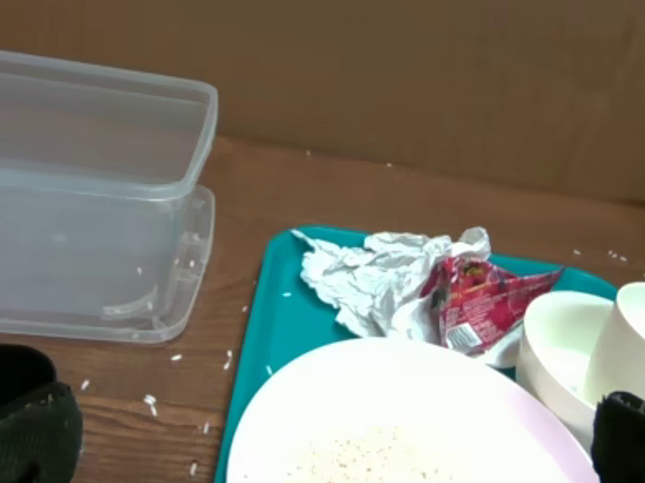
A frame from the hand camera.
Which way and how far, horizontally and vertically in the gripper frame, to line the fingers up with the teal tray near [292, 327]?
31 mm to the left, then 144 mm down.
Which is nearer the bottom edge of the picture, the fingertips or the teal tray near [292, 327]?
The fingertips.
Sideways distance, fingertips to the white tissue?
18 mm to the right.
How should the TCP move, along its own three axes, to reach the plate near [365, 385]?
15 mm to the right, then 149 mm down, then 167 mm forward.
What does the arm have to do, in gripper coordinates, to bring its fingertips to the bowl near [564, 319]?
148 mm to the right, then 141 mm down, then 219 mm forward.
